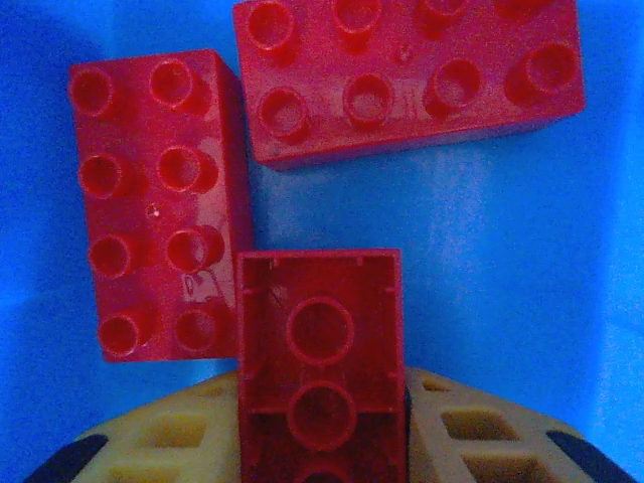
If I'm looking through this camera, how far away is the spot at pixel column 134, row 400? Answer: 111 mm
Estimate depth: the red lego at column 320, row 352. Answer: 71 mm
In this picture, how far from the camera is the spot at pixel column 357, row 234? Answer: 102 mm
Is the distance from the camera to the spot at pixel column 593, row 337 smaller than the distance from the camera to the spot at pixel column 360, row 257? True or false? Answer: false
Distance of the spot at pixel column 518, row 230 from the lens? Answer: 99 mm
Estimate the distance between the camera and the spot at pixel column 618, row 106. Answer: 94 mm
Determine whether the spot at pixel column 588, row 52 is positioned at a distance of less than 200 mm from the camera. True or false? Answer: true
